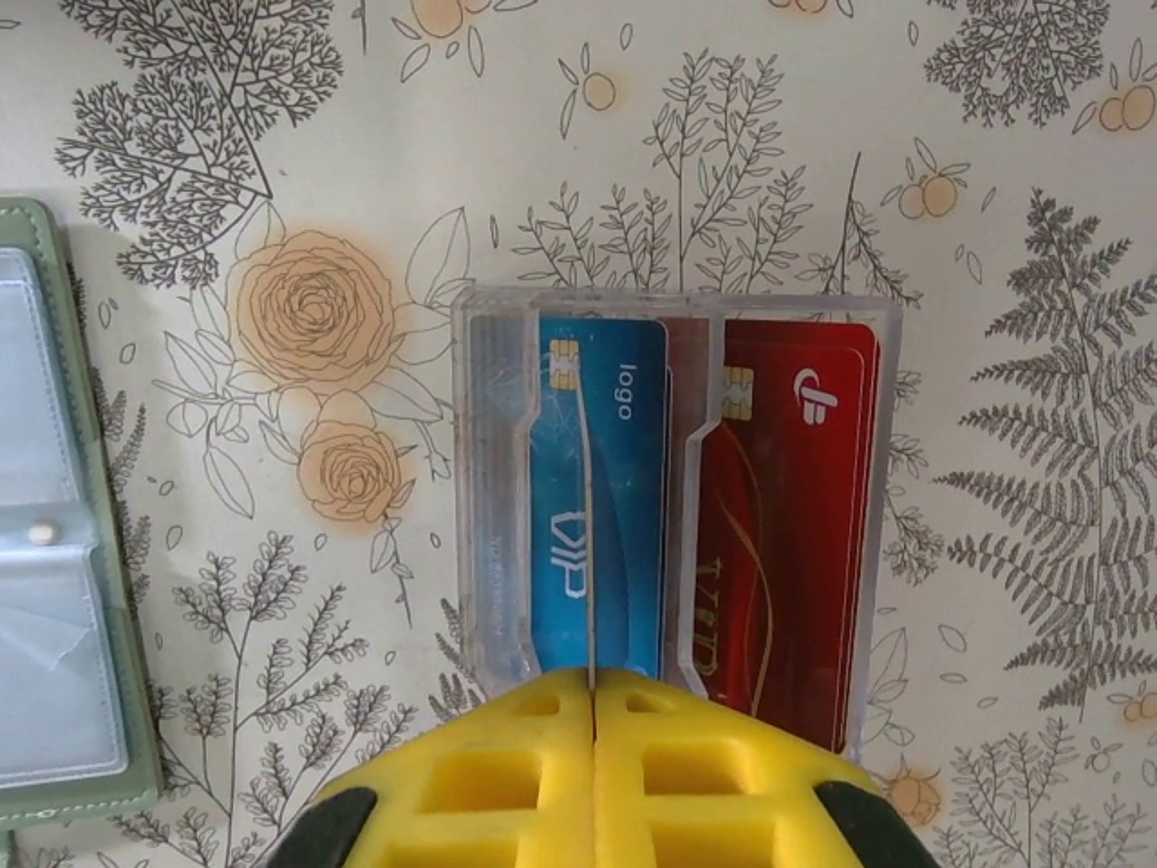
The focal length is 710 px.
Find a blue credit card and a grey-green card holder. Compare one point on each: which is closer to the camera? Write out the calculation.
Blue credit card: at (601, 429), depth ≈ 13.9 cm
Grey-green card holder: at (78, 740), depth ≈ 18.0 cm
Compare the depths: 13.9 < 18.0
Answer: blue credit card
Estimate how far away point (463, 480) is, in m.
0.19
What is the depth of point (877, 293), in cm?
18.9
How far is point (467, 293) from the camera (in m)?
0.18
